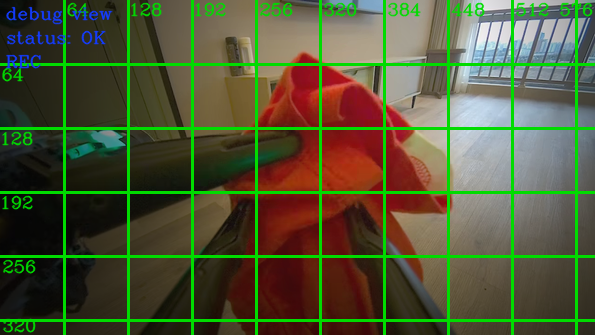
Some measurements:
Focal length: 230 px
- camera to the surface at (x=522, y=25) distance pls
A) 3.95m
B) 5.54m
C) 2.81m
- C
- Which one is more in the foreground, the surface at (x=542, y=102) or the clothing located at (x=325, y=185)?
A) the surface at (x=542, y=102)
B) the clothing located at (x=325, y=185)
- B
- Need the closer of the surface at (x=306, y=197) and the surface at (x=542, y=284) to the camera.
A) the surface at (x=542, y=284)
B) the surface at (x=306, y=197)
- B
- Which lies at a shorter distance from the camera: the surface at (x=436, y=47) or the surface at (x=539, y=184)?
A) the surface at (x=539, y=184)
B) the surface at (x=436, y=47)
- A
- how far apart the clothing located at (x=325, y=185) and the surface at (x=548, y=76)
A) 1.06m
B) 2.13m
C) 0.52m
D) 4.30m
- D
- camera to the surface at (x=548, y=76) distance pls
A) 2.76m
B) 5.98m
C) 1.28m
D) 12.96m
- A
